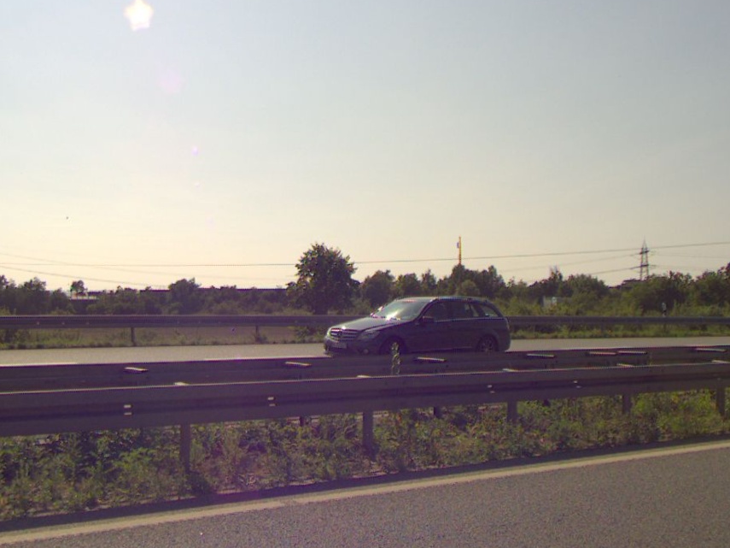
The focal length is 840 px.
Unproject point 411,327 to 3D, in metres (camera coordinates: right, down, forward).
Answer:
(0.93, 1.09, 18.28)

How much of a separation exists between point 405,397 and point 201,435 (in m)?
1.94

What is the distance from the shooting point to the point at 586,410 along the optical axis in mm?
9963

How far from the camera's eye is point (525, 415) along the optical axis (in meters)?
10.1

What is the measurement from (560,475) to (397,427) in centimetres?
212

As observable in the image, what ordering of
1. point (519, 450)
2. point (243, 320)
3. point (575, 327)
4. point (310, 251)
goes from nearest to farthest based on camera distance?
point (519, 450) < point (243, 320) < point (310, 251) < point (575, 327)

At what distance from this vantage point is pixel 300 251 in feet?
101

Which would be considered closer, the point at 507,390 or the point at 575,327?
the point at 507,390

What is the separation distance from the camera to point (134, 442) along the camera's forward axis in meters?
6.57

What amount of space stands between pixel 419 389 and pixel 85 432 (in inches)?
125

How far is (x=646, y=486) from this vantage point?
22.6ft

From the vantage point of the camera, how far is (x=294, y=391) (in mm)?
7370

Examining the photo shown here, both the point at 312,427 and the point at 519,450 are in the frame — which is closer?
the point at 519,450

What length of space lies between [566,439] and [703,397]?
454 centimetres

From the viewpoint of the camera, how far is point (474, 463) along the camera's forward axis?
744 cm

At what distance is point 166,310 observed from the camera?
2266 cm

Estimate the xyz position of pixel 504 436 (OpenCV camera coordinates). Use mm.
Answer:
(1355, 1568, 8756)

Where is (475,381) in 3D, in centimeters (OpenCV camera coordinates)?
(108, 105, 884)

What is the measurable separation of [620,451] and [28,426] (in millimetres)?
5483

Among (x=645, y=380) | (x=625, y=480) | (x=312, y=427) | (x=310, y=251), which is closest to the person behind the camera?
(x=625, y=480)

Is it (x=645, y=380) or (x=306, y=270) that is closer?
(x=645, y=380)

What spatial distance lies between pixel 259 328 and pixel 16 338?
741 centimetres

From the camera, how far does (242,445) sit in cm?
762
